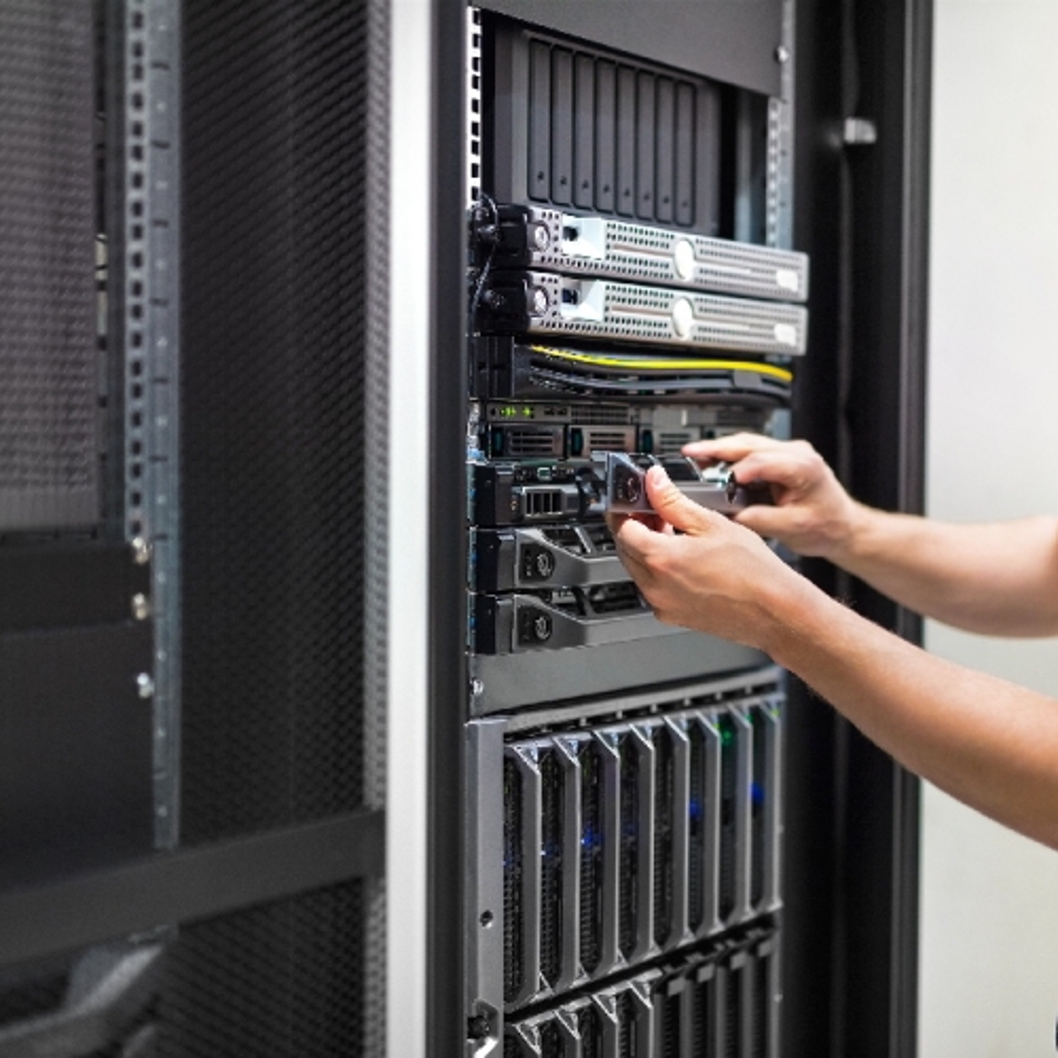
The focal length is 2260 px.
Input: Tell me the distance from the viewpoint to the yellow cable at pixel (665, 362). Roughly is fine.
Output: Estimated at 280 centimetres.
